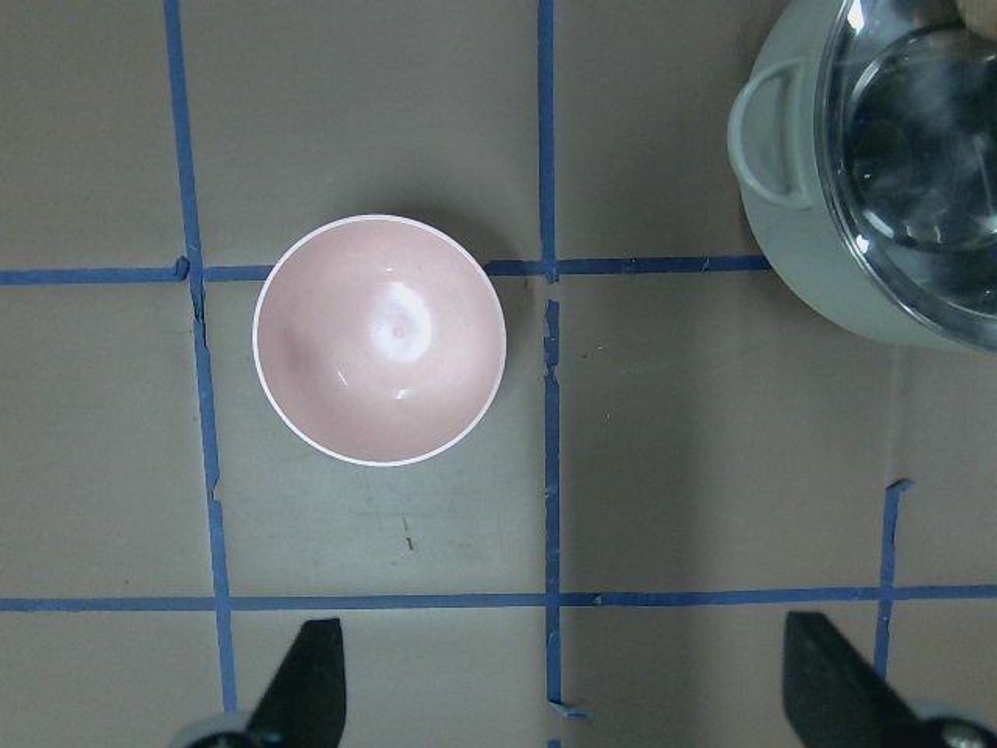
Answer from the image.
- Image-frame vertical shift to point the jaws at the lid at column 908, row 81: Up.
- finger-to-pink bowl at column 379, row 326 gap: 35 cm.
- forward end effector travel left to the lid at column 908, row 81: 29 cm.
